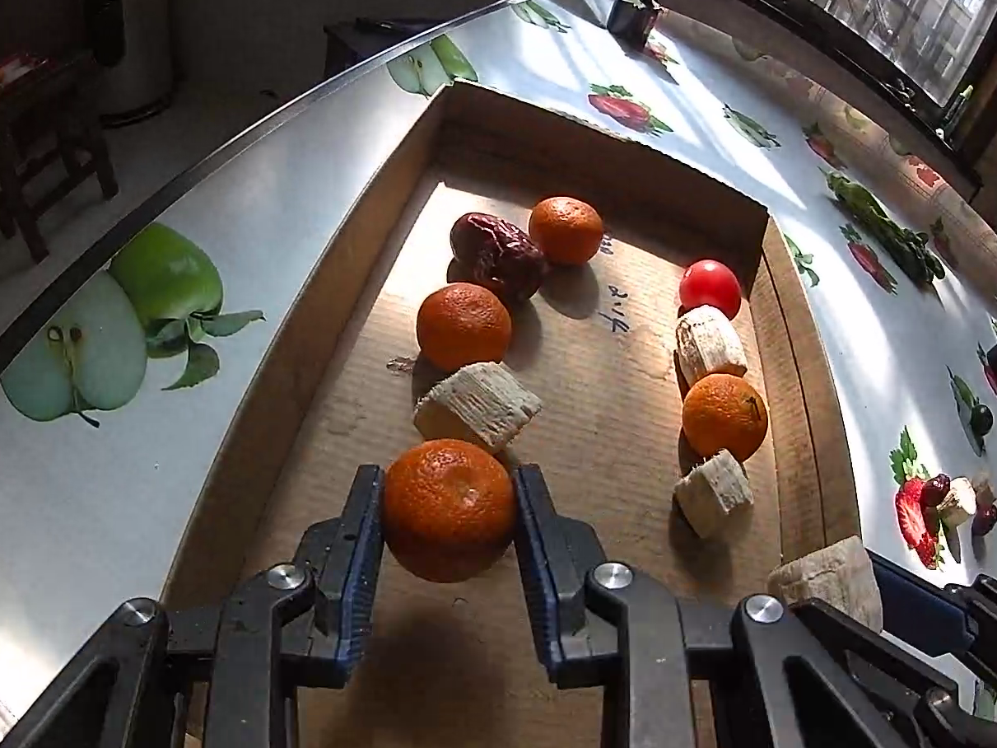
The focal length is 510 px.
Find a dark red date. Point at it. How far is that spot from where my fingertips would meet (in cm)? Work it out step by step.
Where the fingertips would meet: pixel (449, 479), depth ≈ 13.1 cm
Dark red date: pixel (497, 264), depth ≈ 18.8 cm
Ahead = object depth - fingertip depth = 18.8 - 13.1 = 5.7 cm
Right of the fingertips ≈ 1.8 cm
Down from the fingertips ≈ -6.6 cm
Distance = √(ahead² + right² + down²) = √(5.7² + 1.8² + (-6.6)²) = 8.9 cm
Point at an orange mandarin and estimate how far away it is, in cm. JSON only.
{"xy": [450, 507], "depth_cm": 10.2}
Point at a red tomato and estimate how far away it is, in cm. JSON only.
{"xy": [708, 286], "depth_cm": 20.6}
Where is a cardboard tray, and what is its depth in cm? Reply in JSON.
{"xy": [802, 369], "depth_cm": 19.4}
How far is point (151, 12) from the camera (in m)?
1.210
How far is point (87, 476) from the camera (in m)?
0.124
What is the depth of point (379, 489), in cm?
10.9
